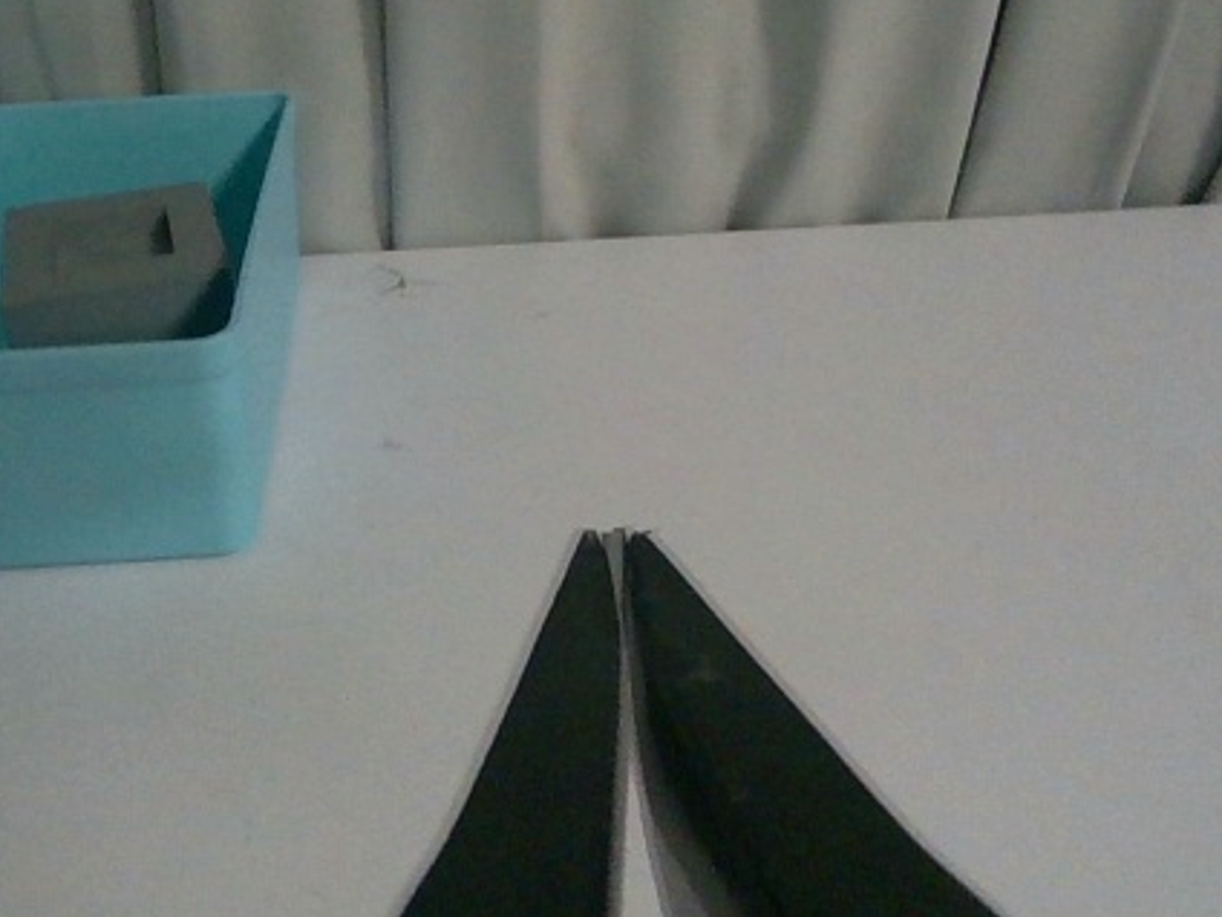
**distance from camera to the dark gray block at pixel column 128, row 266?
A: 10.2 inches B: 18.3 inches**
B

